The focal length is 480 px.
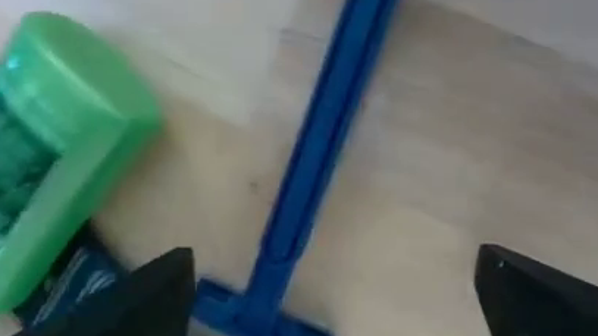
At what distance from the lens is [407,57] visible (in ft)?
0.352

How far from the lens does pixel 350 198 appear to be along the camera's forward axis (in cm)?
11.7

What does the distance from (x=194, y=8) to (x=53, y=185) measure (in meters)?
0.053

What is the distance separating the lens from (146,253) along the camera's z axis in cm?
13.6

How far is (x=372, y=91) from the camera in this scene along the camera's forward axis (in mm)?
111

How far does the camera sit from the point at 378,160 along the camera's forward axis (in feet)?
0.372

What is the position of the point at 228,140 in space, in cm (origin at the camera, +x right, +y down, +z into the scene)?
(-1.8, -0.7, 12.2)

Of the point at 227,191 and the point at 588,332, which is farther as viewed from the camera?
the point at 227,191

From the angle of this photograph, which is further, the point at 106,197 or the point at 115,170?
the point at 106,197

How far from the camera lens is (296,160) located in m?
0.106

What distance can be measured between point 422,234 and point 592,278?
39 mm

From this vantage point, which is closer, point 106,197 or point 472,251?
point 472,251

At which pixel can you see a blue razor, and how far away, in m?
(310, 179), 0.105 m

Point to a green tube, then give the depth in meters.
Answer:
(11, 172), 0.108 meters

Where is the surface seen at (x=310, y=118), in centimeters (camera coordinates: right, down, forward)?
(0.3, -1.1, 10.4)

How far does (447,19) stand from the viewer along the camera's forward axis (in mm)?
104

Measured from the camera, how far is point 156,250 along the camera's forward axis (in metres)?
0.135

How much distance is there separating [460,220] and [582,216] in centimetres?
2.6

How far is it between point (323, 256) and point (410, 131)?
3.8 centimetres
